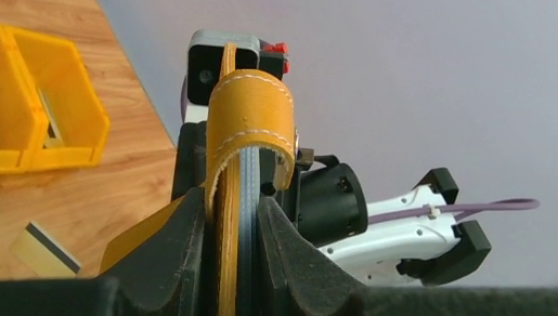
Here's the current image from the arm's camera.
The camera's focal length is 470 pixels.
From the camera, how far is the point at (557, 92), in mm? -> 784 millimeters
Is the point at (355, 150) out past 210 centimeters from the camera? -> no
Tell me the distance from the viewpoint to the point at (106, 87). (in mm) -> 808 millimeters
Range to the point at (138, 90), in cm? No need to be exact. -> 90 centimeters
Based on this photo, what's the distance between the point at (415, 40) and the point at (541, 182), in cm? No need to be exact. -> 31 centimeters
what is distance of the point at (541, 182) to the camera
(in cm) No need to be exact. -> 81 centimeters
